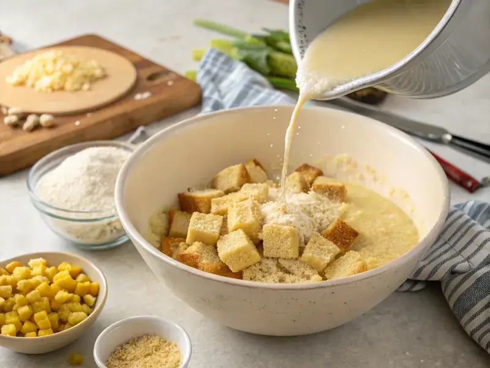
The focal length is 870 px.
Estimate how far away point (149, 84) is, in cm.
108.4
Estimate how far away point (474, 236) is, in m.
0.78
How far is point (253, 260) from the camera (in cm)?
71.3
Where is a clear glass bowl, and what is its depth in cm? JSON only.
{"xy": [77, 220], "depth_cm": 79.4}
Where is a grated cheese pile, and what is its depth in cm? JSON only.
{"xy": [56, 73], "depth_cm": 104.8}
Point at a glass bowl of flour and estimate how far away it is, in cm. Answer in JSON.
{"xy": [81, 192], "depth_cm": 81.9}
